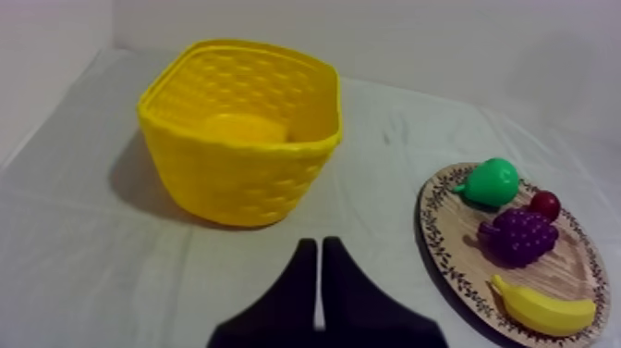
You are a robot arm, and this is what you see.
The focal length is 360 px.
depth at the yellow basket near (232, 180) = 0.301 m.
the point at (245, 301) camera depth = 0.298 m.
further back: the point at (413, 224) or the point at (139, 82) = The point at (139, 82).
